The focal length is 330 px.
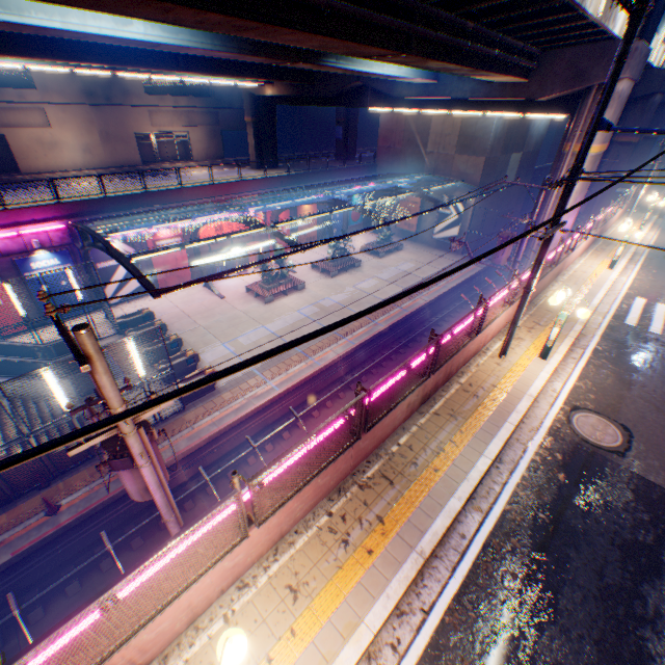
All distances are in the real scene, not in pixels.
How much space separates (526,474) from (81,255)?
24.6 metres

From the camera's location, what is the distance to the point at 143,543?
40.5 ft

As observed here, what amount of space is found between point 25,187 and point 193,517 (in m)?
32.8

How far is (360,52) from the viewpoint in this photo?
10742 mm

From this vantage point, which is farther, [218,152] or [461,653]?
[218,152]

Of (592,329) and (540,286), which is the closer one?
(592,329)

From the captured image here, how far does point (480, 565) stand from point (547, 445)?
3.62 metres

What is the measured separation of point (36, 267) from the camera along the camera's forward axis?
19859 millimetres

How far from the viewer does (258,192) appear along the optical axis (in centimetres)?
2819

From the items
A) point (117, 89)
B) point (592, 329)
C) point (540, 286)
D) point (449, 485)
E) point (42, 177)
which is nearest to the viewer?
point (449, 485)

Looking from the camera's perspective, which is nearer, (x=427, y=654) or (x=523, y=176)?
(x=427, y=654)

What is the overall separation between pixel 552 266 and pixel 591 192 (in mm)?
20419

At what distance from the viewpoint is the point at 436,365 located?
8.41 metres

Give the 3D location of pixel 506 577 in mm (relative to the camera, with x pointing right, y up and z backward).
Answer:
(2969, -4174, -5672)

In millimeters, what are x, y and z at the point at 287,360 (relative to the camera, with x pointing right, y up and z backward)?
(-2659, -1620, -19562)

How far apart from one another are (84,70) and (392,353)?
27220 millimetres

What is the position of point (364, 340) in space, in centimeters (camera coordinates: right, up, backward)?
(205, -50, -2150)

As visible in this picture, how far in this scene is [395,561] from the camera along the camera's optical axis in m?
5.62

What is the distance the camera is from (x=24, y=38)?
51.3ft

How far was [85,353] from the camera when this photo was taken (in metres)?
4.30

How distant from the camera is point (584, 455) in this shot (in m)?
7.76

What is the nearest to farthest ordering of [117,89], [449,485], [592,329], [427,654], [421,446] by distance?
[427,654], [449,485], [421,446], [592,329], [117,89]

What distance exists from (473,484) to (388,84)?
2602 cm
